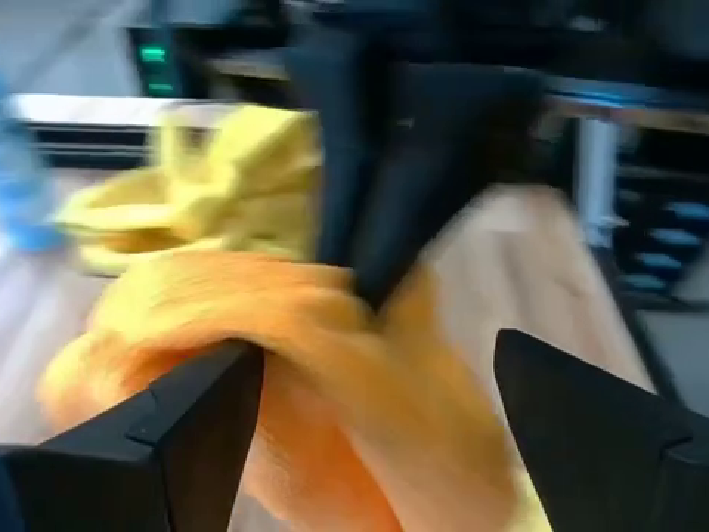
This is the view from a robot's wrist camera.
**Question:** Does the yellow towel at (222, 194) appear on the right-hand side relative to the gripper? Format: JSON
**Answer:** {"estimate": false}

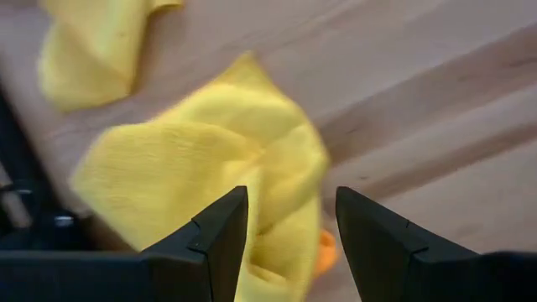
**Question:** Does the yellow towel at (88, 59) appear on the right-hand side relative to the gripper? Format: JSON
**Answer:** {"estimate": false}

